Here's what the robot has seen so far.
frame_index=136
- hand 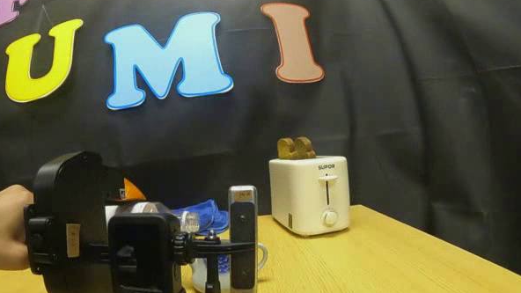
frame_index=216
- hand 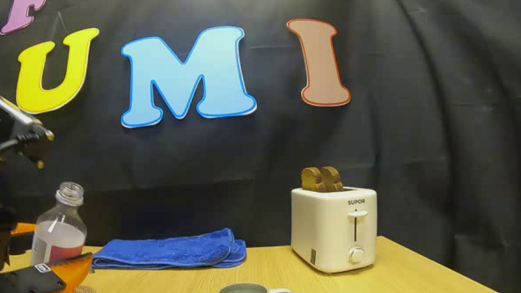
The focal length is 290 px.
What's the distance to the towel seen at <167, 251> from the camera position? Roughly 53.9 centimeters.
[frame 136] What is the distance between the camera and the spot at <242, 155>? Roughly 72.6 centimeters.
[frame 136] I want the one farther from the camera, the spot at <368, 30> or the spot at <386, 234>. The spot at <368, 30>.
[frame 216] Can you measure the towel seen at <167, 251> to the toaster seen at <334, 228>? Roughly 34.9 centimeters.
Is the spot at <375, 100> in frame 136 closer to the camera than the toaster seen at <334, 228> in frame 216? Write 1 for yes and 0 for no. 0
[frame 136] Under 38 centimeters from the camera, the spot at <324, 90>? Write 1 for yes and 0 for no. 0
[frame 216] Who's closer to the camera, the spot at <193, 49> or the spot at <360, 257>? The spot at <360, 257>.
